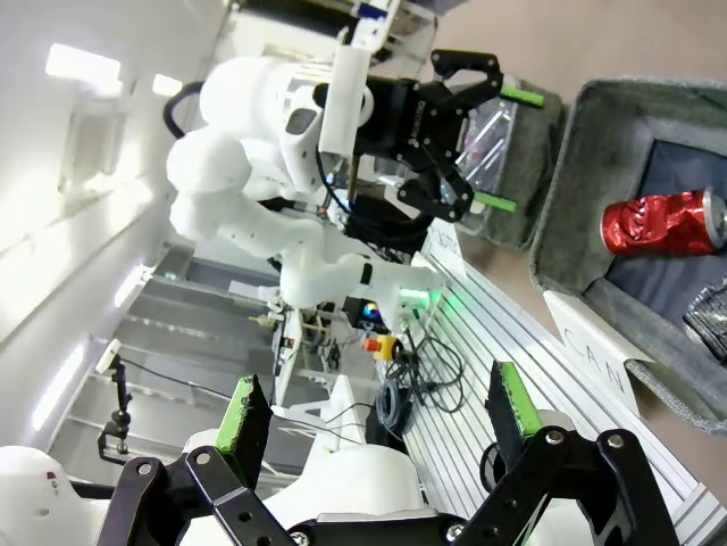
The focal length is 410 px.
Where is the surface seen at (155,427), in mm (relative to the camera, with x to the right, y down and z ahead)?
(-1678, 1144, 2792)

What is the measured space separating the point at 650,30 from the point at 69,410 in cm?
372.1

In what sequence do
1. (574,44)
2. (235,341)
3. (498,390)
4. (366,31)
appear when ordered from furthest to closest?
(235,341)
(366,31)
(574,44)
(498,390)

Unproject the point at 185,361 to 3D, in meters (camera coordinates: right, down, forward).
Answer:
(-1.768, 0.772, 3.656)

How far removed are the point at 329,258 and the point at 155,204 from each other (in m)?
4.288

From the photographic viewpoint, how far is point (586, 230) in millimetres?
406

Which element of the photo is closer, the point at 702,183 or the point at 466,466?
the point at 702,183

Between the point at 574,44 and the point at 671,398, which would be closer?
the point at 671,398

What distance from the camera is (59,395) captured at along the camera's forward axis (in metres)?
2.526

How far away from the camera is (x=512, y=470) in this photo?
0.272 ft

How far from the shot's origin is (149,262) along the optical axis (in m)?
4.802

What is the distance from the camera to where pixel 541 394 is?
602 mm

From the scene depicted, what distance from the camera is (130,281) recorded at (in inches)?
163.79

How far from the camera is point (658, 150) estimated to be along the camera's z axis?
0.338 meters

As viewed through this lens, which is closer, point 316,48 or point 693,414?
point 693,414

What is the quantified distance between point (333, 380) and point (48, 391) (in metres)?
2.279

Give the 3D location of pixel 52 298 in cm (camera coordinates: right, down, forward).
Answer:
(-233.3, 13.0, 240.6)

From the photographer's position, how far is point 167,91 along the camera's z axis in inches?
144.05

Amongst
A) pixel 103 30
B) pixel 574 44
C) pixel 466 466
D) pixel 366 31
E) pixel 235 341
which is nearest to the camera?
pixel 574 44

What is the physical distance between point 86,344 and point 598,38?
4.053m

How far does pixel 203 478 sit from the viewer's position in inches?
3.39

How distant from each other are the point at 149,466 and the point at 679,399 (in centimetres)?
29.3

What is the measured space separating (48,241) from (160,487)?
2.972 m
